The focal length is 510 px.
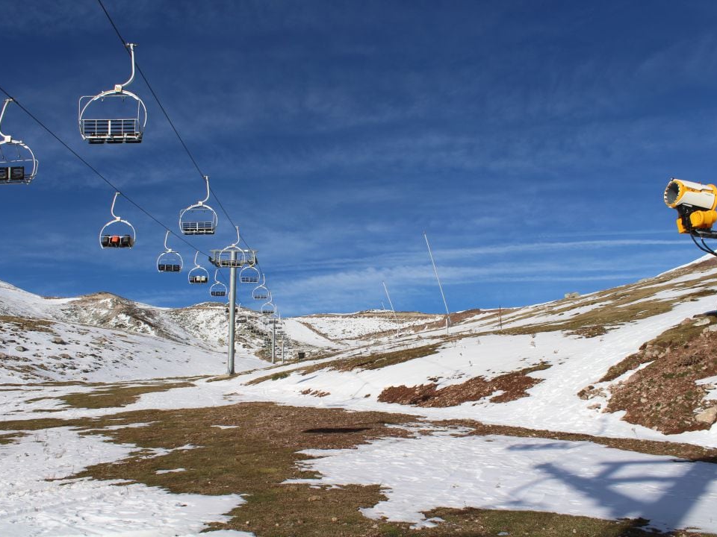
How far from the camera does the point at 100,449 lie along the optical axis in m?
19.7

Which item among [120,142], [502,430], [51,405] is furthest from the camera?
[51,405]

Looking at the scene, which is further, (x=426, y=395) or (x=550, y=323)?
(x=550, y=323)

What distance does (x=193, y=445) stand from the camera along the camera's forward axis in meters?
20.3

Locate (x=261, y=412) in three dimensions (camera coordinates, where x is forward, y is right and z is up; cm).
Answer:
(3254, -624, -925)

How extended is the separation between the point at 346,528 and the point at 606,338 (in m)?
34.3

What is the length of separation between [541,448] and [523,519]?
8.94 metres

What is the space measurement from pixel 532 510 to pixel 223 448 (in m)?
12.3

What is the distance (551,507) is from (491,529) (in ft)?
7.90

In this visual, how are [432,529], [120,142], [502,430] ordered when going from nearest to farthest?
1. [432,529]
2. [120,142]
3. [502,430]

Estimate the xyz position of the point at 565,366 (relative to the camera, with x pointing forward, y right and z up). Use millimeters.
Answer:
(32553, 13127, -6240)

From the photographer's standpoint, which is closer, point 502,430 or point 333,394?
point 502,430

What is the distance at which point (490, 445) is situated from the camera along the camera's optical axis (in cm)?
1913

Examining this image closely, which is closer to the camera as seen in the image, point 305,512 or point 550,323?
point 305,512

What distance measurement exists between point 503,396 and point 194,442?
18.3m

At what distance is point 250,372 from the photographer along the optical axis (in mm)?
76469

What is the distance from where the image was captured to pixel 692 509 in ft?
35.3

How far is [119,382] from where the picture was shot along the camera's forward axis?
2980 inches

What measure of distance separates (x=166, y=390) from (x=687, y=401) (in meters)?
50.3

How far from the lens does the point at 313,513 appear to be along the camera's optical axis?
1037 cm

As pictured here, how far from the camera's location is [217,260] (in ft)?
200

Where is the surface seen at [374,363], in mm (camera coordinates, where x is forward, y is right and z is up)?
(51335, 1594, -9590)

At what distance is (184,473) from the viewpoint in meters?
14.5
